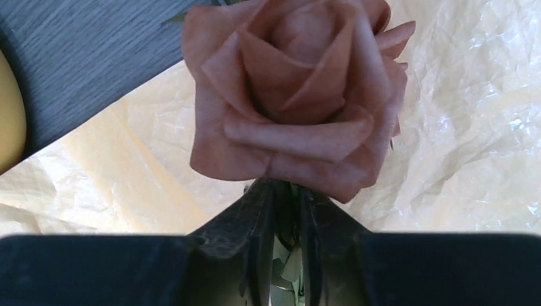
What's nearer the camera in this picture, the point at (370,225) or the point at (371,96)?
The point at (371,96).
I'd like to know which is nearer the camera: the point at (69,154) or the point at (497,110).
The point at (497,110).
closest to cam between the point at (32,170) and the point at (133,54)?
The point at (133,54).
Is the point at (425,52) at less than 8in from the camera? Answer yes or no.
Yes.
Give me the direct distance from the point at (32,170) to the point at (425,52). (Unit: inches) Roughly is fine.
Approximately 8in.
